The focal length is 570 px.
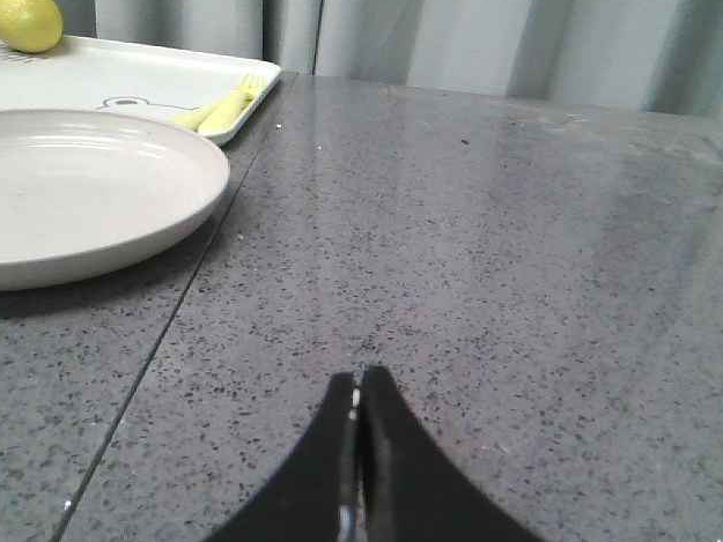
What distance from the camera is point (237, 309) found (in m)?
0.252

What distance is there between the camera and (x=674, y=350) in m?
0.264

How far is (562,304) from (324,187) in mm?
170

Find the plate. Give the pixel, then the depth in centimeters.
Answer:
(71, 190), 32.6 centimeters

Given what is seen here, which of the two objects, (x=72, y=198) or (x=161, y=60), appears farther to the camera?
(x=161, y=60)

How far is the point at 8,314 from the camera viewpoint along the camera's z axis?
0.232 m

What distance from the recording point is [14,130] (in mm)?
357

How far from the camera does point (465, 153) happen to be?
46.8 centimetres

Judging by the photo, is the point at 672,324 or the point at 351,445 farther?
the point at 672,324

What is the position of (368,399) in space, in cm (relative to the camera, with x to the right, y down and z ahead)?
(0.1, 2.2, 9.9)

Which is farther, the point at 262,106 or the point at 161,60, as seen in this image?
the point at 161,60

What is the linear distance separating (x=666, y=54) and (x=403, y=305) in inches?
22.58

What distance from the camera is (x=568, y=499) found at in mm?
187

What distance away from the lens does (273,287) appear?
270 mm

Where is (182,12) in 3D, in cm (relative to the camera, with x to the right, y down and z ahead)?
(-20.3, -29.4, 64.2)

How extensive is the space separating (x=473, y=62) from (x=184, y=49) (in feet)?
1.111

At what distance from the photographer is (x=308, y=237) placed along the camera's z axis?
0.315 meters

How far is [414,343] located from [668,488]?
0.103m
